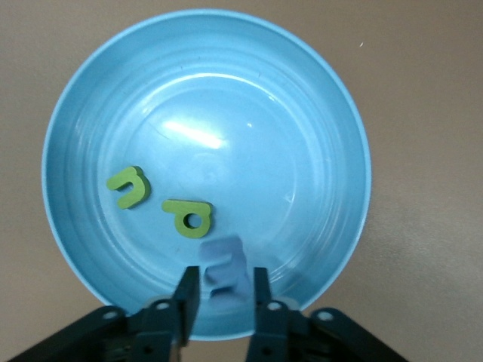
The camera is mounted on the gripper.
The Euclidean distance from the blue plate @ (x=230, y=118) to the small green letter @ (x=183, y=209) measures 6.7 cm.
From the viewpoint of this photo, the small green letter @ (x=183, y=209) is 19.1 cm away.
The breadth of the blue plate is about 19.8 cm.
